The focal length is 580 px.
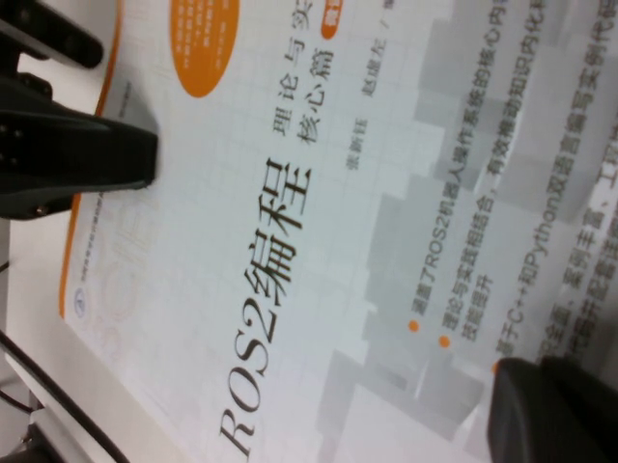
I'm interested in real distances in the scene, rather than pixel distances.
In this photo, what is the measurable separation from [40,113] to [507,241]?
17.2 centimetres

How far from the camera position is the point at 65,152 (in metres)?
0.22

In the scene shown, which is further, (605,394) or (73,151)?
(73,151)

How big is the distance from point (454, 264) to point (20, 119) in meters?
0.16

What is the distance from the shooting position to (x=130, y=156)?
231 millimetres

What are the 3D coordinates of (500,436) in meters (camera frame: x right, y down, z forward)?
(0.037, 0.036, 0.112)

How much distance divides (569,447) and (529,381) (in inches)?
0.83

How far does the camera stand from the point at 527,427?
90 mm

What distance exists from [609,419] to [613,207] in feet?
0.15

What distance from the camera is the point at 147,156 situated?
23.3 cm

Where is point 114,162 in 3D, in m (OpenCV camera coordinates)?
(-0.074, -0.032, 0.228)

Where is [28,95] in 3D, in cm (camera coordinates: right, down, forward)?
(-10.0, -5.4, 21.3)

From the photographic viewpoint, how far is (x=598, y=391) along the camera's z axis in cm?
9.9

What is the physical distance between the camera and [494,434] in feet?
0.38

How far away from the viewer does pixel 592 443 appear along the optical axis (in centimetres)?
8.3

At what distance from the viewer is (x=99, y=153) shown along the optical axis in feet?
0.74

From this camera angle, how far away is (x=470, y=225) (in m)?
0.14

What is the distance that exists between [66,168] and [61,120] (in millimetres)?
18
